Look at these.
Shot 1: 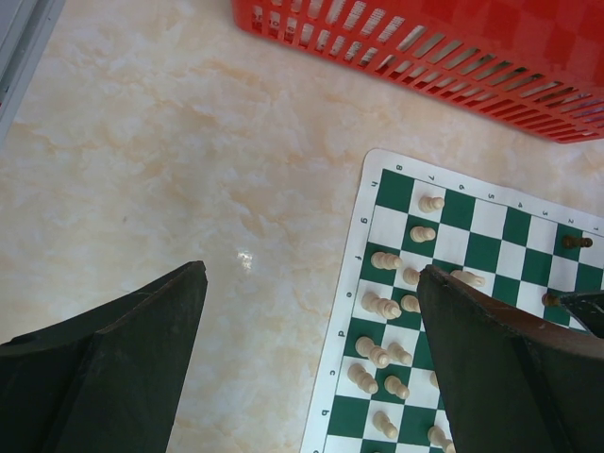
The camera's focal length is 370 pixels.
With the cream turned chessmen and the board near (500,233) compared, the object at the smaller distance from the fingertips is the cream turned chessmen.
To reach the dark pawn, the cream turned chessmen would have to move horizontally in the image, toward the right.
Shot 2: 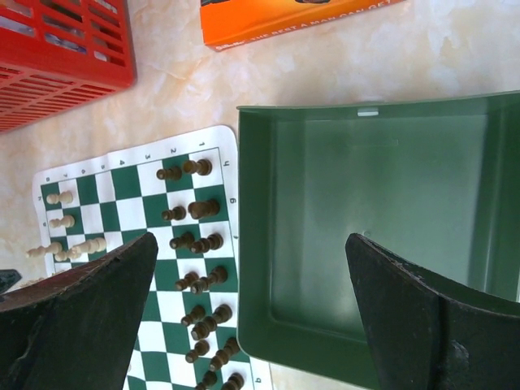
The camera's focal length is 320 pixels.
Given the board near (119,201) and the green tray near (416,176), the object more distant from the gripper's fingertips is the board.
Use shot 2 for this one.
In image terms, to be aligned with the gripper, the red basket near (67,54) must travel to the right.
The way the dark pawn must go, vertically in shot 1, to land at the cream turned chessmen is down.
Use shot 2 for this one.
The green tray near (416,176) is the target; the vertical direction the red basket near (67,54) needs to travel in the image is down.
